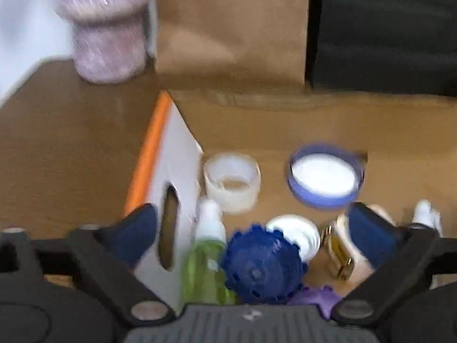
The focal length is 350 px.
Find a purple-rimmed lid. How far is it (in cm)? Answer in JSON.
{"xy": [324, 175], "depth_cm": 30.2}
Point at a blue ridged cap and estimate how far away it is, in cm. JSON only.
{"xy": [262, 265], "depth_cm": 19.6}
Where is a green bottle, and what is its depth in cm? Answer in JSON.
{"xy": [204, 272], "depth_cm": 19.8}
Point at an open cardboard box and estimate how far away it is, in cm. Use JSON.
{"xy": [397, 137], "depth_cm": 32.4}
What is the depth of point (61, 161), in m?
0.315
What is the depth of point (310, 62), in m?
0.456
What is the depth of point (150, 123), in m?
0.377
